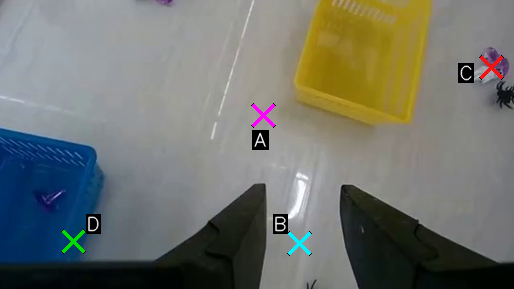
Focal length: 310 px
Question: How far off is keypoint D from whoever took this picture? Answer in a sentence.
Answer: It's 24.4 cm away.

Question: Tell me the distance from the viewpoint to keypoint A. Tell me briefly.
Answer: 31.9 cm.

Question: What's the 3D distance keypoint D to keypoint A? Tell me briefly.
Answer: About 19.7 cm, straight-line.

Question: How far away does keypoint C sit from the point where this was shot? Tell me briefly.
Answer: Maybe 35.0 cm.

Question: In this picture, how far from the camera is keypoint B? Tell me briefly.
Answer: Around 29.1 cm.

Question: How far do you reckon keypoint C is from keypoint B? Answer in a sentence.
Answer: It's about 31.3 cm.

